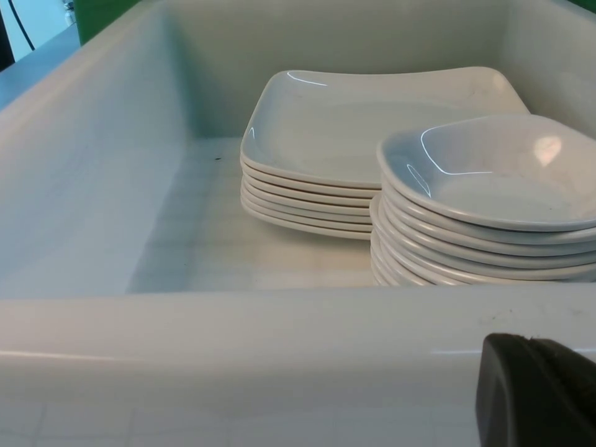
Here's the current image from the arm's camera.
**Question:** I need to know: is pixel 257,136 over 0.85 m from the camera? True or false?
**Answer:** false

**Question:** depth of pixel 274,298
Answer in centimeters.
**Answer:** The distance from the camera to pixel 274,298 is 15.3 cm.

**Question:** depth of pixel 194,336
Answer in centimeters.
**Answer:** The distance from the camera to pixel 194,336 is 14.5 cm.

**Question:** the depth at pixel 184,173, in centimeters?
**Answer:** Along the camera's viewing axis, pixel 184,173 is 54.0 cm out.

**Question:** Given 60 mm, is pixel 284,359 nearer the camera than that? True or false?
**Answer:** false

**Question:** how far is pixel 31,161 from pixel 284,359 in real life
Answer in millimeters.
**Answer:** The Euclidean distance from pixel 284,359 to pixel 31,161 measures 200 mm.

